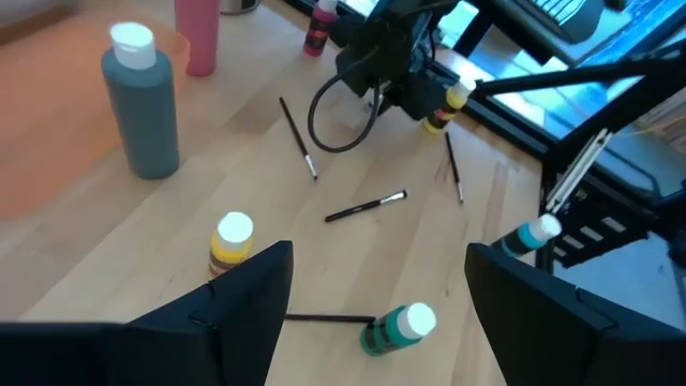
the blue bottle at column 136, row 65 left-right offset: 0.169 m to the left
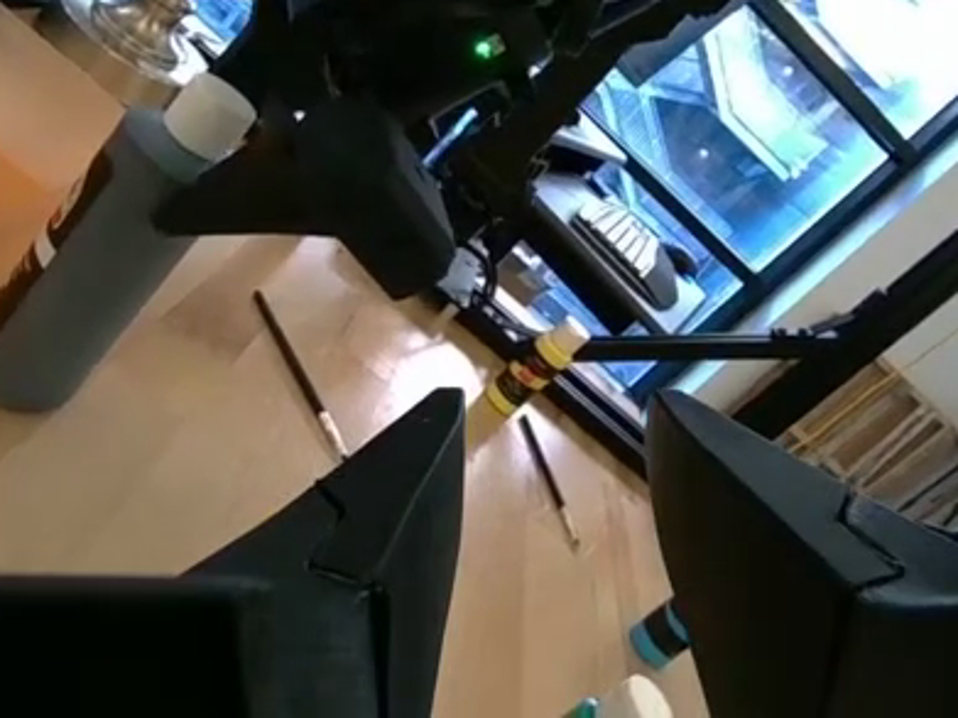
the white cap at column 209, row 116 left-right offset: 0.113 m to the left
